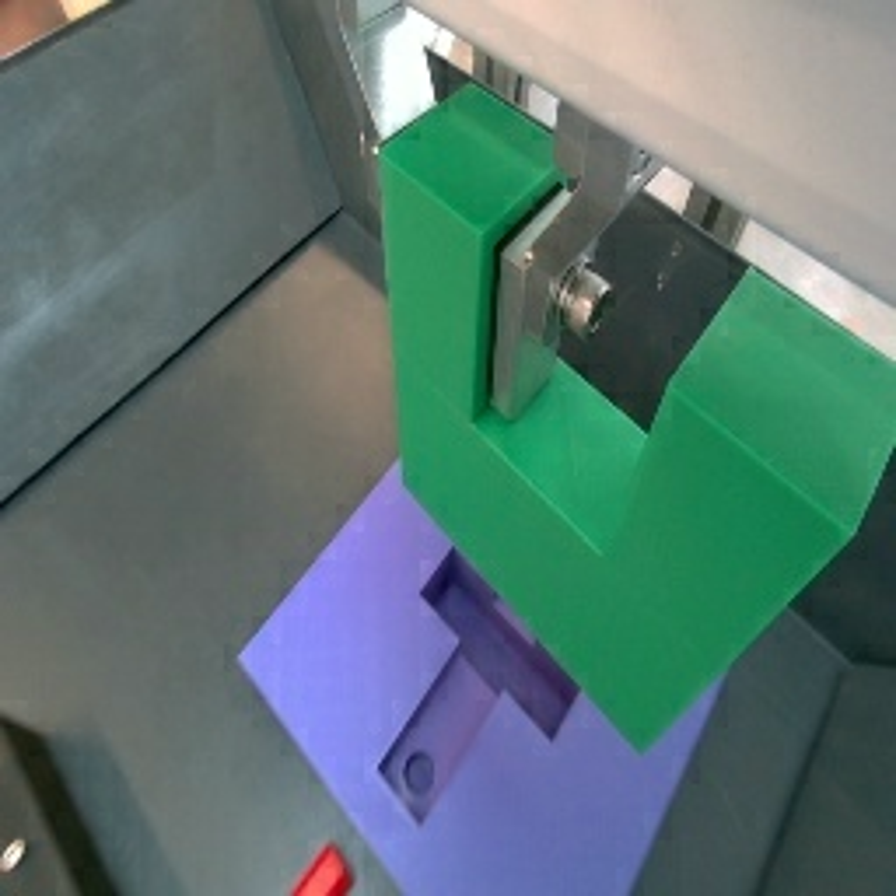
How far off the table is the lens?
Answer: 38.7 cm
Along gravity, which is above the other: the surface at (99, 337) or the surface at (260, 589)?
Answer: The surface at (99, 337)
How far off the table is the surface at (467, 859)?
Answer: 5.3 cm
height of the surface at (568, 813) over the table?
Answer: 5.3 cm
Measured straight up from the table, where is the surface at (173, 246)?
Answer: 4.5 cm
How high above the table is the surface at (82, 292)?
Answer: 5.4 cm
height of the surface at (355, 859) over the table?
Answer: 0.0 cm
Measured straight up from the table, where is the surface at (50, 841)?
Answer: 4.8 cm
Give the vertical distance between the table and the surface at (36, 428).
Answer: 2.1 cm
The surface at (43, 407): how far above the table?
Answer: 2.6 cm
